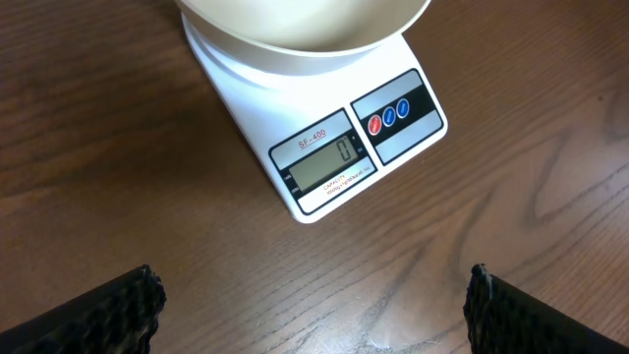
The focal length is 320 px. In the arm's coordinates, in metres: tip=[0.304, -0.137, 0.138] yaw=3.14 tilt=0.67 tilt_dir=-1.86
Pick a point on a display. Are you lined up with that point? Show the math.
Display: at (337, 155)
Going straight down, the gripper lands at: (272, 257)
Error right in the image: about 0.044 m
Error up in the image: about 0.074 m
Image right, in the arm's axes = (cos(yaw), sin(yaw)) = (cos(3.14), sin(3.14)) = (-1.000, 0.002)
Image up, in the arm's axes = (-sin(yaw), cos(yaw)) = (-0.002, -1.000)
Move = error right * image right + error up * image up = 0.044 * (-1.000, 0.002) + 0.074 * (-0.002, -1.000) = (-0.044, -0.074) m
New position = tip + move = (0.304, -0.137) + (-0.044, -0.074) = (0.260, -0.211) m
Distance to move = sqrt((-0.044)^2 + (-0.074)^2) = 0.086 m
Lined up (within 0.02 m)? 0.086 >= 0.02, so no
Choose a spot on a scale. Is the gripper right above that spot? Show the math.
Scale: at (337, 124)
Going straight down, the gripper lands at: (272, 257)
Error right in the image: about 0.043 m
Error up in the image: about 0.098 m
Image right, in the arm's axes = (cos(yaw), sin(yaw)) = (cos(3.14), sin(3.14)) = (-1.000, 0.002)
Image up, in the arm's axes = (-sin(yaw), cos(yaw)) = (-0.002, -1.000)
Move = error right * image right + error up * image up = 0.043 * (-1.000, 0.002) + 0.098 * (-0.002, -1.000) = (-0.043, -0.098) m
New position = tip + move = (0.304, -0.137) + (-0.043, -0.098) = (0.261, -0.235) m
Distance to move = sqrt((-0.043)^2 + (-0.098)^2) = 0.107 m
Lined up (within 0.02 m)? 0.107 >= 0.02, so no
